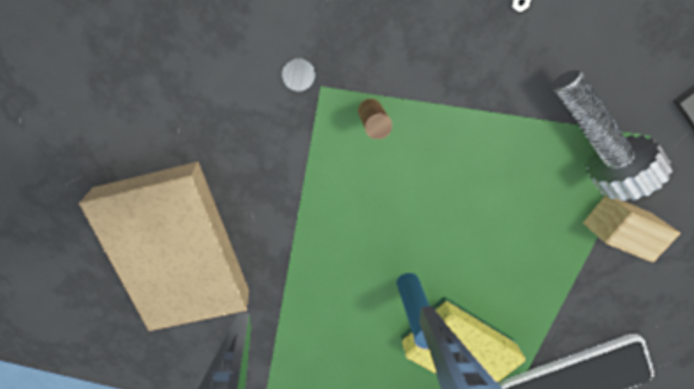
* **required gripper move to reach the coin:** Left 0.009 meters, up 0.032 meters, forward 0.211 meters
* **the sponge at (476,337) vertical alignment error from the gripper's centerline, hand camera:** Down 0.200 meters
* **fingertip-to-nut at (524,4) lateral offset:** Right 0.145 meters
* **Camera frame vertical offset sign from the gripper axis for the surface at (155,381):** Down
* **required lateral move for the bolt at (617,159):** Right
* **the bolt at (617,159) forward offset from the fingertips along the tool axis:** 0.181 meters
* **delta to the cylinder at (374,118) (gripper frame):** Right 0.042 meters, up 0.010 meters, forward 0.175 meters
